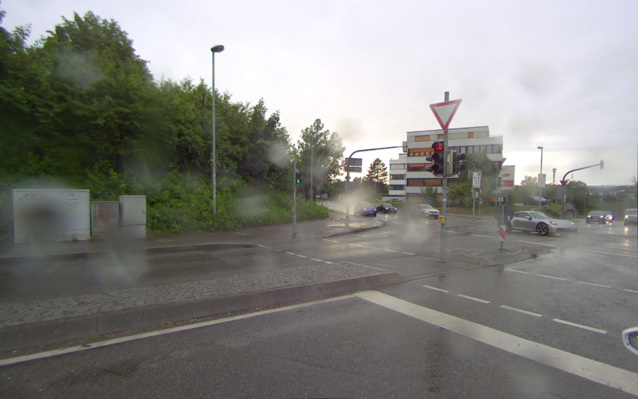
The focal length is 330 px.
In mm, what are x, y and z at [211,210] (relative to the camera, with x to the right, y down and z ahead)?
(-5079, 371, 15179)

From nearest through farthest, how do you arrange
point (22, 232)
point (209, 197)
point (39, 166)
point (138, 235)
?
point (22, 232), point (138, 235), point (39, 166), point (209, 197)

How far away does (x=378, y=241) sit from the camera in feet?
41.7

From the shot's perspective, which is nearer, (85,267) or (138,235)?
(85,267)

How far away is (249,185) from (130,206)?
37.2 ft

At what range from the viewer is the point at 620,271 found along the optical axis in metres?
7.56

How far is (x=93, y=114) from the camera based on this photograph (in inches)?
528

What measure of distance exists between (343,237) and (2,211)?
1113 cm

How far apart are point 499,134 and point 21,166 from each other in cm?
7087

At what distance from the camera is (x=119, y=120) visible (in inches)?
538

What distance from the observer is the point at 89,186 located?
12426mm

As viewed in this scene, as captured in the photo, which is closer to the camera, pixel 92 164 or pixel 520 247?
pixel 520 247

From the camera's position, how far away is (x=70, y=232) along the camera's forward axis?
403 inches

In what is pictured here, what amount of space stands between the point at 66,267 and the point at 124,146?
574cm

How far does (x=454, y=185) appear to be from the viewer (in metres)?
58.2

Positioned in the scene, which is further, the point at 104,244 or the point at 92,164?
the point at 92,164

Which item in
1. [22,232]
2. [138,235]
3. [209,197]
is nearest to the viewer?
[22,232]

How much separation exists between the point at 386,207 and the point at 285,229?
101 feet

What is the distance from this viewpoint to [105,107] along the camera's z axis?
12967 millimetres

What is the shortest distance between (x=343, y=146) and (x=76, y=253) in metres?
43.2

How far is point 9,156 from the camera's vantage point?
12.0 m

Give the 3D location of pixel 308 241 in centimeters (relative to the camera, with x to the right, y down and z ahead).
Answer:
(-49, 139, 1204)

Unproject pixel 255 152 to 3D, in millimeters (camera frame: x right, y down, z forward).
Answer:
(-4496, -3219, 22156)
